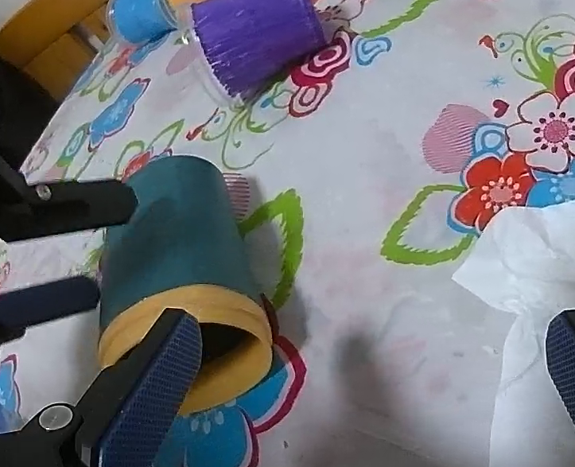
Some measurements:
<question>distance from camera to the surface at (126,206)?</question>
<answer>Approximately 7.0 inches.</answer>
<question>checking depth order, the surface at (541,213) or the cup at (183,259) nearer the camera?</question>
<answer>That's the surface at (541,213).</answer>
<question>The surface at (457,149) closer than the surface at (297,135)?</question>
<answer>yes</answer>
